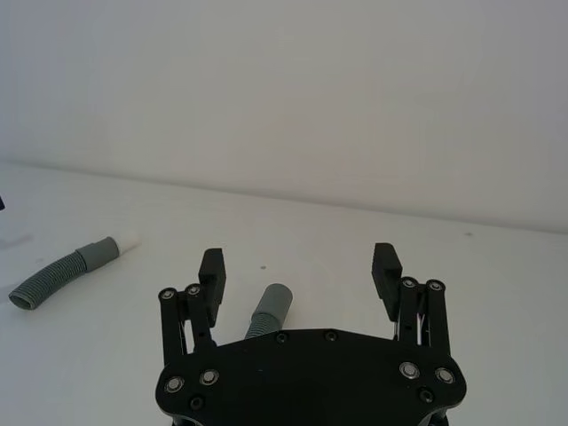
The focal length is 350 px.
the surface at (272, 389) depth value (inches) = 4.0
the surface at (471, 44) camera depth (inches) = 14.6
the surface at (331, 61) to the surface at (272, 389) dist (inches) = 15.1
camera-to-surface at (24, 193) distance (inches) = 19.6
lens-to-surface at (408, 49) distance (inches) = 15.1
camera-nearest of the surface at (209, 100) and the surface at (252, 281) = surface at (252, 281)
